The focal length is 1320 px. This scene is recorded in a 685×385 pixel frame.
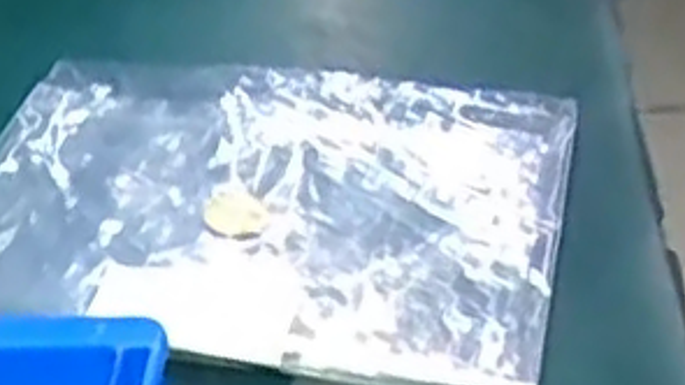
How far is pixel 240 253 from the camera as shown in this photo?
0.485 m

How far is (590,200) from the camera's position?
502 mm

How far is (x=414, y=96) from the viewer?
21.73 inches

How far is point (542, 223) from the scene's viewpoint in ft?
1.612

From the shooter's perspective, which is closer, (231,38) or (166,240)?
(166,240)

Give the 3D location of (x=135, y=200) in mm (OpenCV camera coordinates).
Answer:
(-79, 3, 504)

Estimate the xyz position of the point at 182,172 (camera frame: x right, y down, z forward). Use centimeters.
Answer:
(-6.3, -0.8, 52.0)

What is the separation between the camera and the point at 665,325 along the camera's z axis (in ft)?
1.482

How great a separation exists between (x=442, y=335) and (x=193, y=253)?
98 millimetres

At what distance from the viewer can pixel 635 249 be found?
0.479 metres

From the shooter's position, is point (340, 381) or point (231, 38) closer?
point (340, 381)

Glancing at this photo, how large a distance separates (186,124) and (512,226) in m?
0.146

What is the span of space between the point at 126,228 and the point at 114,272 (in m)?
0.025

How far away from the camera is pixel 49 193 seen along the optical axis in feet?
1.652

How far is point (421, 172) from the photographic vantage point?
513mm

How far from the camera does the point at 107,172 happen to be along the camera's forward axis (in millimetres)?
515

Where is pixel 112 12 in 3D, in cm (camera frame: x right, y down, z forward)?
(-11.2, -8.8, 64.3)

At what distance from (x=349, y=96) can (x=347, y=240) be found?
0.082 m

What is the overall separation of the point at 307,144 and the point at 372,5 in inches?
5.88

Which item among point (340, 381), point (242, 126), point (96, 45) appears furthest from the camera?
point (96, 45)

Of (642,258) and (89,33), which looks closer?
(642,258)

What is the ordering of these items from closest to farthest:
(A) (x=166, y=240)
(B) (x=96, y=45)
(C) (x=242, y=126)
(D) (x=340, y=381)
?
(D) (x=340, y=381)
(A) (x=166, y=240)
(C) (x=242, y=126)
(B) (x=96, y=45)

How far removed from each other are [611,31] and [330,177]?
155 mm
